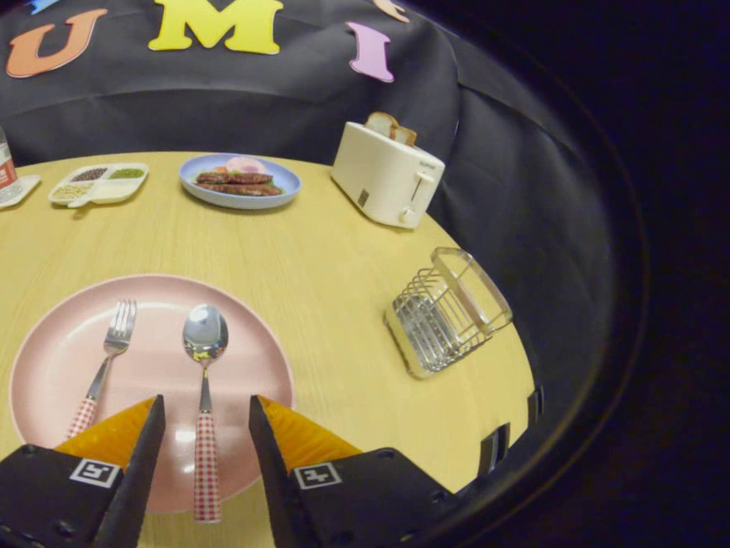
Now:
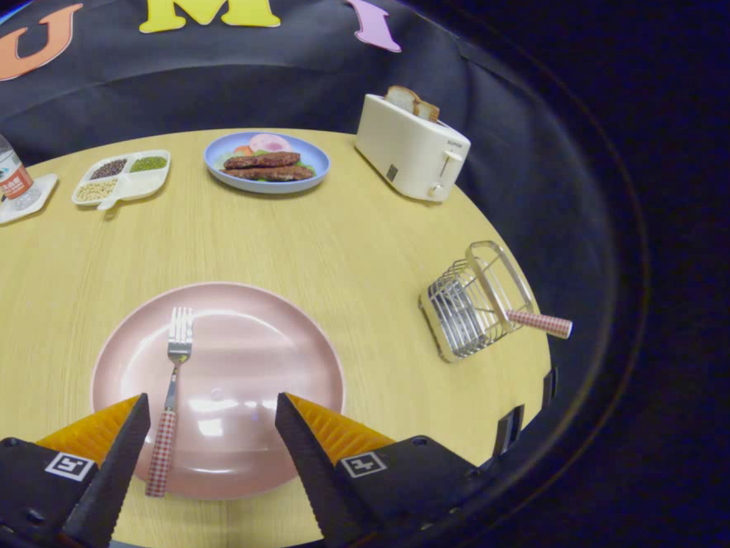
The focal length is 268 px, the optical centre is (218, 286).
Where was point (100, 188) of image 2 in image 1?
[76, 190]
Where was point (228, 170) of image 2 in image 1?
[199, 183]
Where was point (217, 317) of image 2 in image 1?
[161, 313]
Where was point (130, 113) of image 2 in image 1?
[122, 128]
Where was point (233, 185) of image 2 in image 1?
[202, 198]
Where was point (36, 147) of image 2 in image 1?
[29, 150]
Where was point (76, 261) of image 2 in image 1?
[38, 252]
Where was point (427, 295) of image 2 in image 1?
[392, 309]
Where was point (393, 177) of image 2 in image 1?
[364, 202]
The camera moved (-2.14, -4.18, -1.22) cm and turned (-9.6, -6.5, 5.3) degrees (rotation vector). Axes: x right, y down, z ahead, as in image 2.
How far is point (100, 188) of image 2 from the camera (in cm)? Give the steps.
Match in image 1: (76, 190)
Lens distortion: too large to triangulate
Depth by eye ≈ 37.1 cm
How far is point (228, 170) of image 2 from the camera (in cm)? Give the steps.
Match in image 1: (199, 183)
Lens distortion: too large to triangulate
Depth by eye ≈ 36.1 cm
